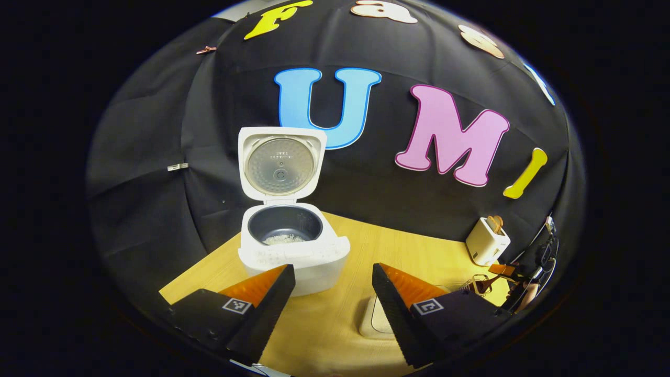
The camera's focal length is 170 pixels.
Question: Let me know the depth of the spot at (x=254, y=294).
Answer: 8.2 centimeters

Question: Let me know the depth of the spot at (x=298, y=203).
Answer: 53.3 centimeters

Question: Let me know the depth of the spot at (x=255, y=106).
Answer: 48.0 centimeters

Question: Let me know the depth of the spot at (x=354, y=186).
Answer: 58.8 centimeters

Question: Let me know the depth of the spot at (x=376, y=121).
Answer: 42.6 centimeters

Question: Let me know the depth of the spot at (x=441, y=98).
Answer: 32.1 centimeters

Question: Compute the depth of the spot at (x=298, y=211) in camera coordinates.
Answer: 51.3 centimeters

